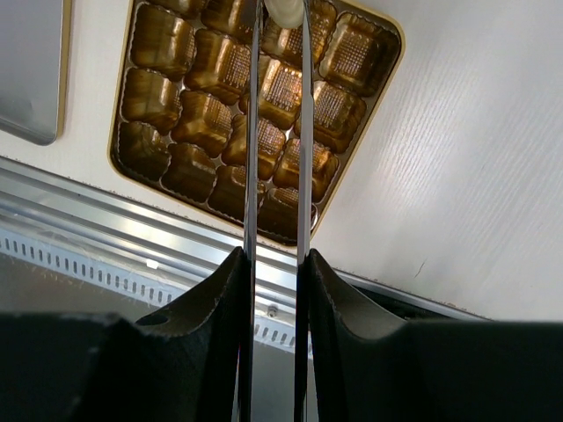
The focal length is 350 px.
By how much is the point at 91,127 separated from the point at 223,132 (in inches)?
5.99

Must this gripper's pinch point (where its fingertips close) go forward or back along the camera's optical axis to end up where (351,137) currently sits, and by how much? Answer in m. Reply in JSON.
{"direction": "forward", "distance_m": 0.093}

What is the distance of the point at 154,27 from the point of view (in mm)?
244

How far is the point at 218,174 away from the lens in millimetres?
277

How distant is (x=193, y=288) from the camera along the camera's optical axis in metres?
0.10

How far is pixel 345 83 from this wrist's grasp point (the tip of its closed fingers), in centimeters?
15.3

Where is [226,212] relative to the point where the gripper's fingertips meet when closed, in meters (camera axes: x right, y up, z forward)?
(-0.044, 0.017, 0.137)

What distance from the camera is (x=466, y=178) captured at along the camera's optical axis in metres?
0.29

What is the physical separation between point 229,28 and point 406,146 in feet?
0.55

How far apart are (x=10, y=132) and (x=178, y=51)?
21.1 centimetres

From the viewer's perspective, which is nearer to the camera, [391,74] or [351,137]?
[391,74]

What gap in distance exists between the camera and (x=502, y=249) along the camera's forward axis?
12.35 inches

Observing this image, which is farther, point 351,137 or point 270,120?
point 270,120

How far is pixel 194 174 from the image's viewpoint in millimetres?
287

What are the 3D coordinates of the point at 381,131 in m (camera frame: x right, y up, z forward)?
(0.083, 0.067, 0.289)

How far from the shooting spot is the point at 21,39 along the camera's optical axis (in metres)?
0.30

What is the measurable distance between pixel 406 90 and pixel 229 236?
0.21m

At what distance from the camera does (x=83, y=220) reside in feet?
1.25

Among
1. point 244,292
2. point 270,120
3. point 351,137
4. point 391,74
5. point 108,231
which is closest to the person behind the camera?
point 244,292

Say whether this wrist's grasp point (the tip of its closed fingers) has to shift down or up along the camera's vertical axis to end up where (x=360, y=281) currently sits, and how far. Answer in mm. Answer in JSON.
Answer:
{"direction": "down", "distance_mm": 55}

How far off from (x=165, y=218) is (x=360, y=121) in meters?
0.23

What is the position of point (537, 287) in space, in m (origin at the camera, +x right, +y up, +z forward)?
(0.241, -0.073, 0.323)

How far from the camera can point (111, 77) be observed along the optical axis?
0.31m

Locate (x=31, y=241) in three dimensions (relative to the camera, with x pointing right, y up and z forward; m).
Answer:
(-0.299, -0.036, 0.405)

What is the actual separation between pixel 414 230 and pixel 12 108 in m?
0.41

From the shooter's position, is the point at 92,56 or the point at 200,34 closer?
the point at 200,34

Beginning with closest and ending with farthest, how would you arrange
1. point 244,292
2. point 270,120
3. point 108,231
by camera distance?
point 244,292
point 270,120
point 108,231
